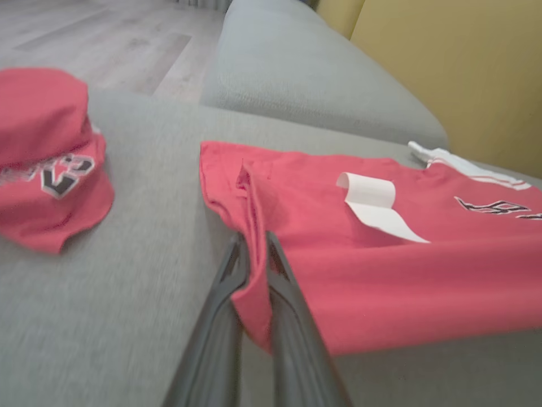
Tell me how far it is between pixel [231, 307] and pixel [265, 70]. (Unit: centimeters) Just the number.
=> 59.6
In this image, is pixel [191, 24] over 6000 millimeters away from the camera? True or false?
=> false
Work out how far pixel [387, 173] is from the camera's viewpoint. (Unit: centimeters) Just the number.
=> 28.7
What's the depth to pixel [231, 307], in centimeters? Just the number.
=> 6.9
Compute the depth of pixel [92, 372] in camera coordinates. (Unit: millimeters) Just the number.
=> 118
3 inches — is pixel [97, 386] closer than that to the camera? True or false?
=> false
